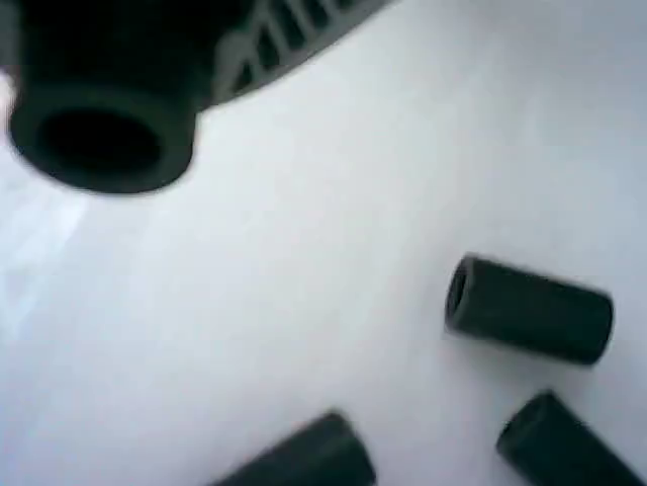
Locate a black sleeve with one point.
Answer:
(102, 138)

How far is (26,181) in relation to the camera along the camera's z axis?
0.777 feet
